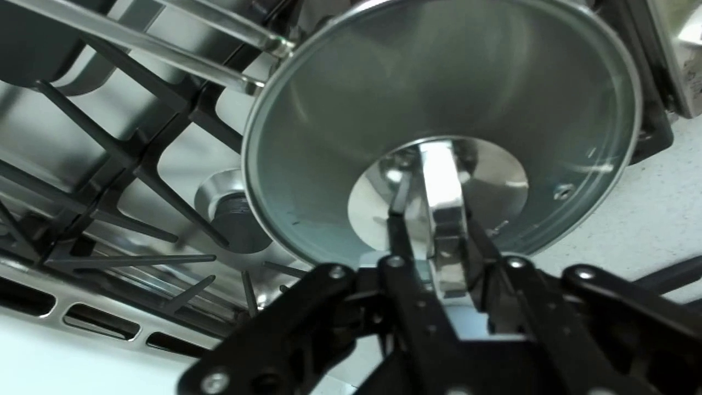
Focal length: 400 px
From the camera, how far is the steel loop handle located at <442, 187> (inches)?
6.5
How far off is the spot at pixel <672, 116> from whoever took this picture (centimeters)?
32.1
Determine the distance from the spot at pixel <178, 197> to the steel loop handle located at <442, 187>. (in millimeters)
254
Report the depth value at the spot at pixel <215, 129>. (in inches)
11.5
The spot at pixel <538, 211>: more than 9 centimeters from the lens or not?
yes
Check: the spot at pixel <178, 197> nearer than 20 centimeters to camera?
no
